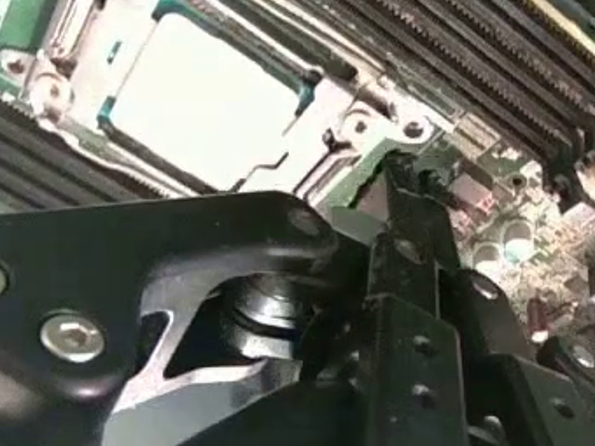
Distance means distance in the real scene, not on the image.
The vector from pixel 107,376 to pixel 307,242 has a length of 45 millimeters.
Pixel 307,242 sits 108 millimeters from the camera.
The z-distance from the camera to pixel 200,277 is 94 millimeters.
From the lens, pixel 86,320 is about 74 millimeters away.
From the camera's viewpoint, the closer of pixel 107,376 and pixel 93,212 is pixel 107,376.
